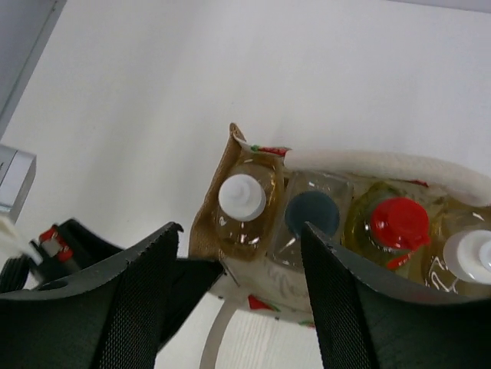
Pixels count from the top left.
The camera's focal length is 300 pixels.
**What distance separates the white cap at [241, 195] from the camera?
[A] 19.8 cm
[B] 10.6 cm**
A

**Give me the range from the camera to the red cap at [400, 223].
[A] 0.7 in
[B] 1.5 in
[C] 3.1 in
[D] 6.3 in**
D

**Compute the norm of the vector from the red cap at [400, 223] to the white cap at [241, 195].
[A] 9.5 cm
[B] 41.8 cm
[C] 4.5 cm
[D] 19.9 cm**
A

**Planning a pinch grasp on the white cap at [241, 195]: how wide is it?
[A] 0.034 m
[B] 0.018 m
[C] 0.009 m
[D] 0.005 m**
A

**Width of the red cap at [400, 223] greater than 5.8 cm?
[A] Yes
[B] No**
B

